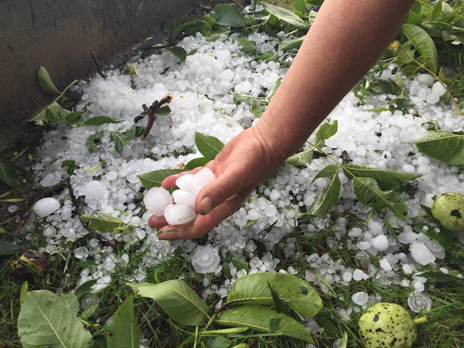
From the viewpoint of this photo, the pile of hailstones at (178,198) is 55cm away.
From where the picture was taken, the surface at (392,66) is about 78cm away.
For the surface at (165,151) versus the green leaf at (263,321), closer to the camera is the green leaf at (263,321).
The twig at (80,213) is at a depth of 61cm.
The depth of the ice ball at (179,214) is 54cm.
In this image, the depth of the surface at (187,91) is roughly 77cm.
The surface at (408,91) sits 75cm from the camera.
